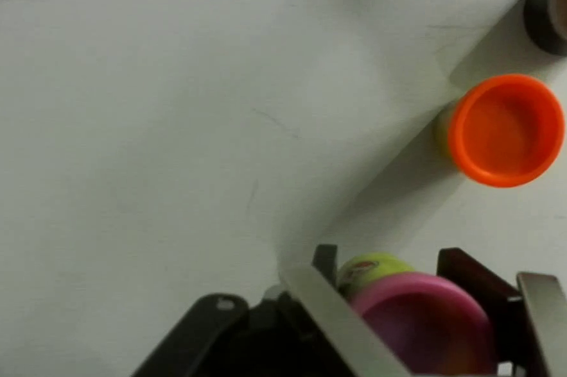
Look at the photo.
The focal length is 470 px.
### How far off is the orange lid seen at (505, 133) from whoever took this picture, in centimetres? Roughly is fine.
Its depth is about 22cm.

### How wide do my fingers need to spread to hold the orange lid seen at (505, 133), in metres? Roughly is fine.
The orange lid seen at (505, 133): about 0.05m.

